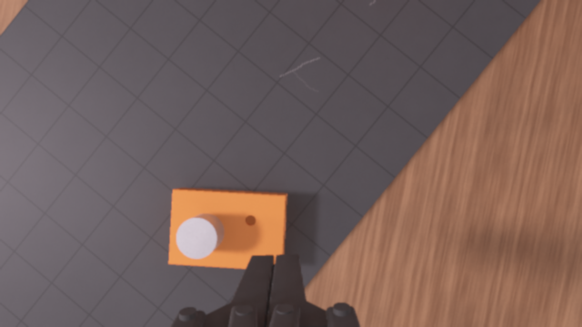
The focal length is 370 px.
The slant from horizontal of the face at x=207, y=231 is 0 degrees.
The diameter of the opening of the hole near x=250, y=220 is 0.6 centimetres.
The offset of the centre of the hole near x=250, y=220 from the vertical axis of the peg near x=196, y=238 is 2.7 centimetres.
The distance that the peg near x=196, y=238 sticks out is 1.9 centimetres.
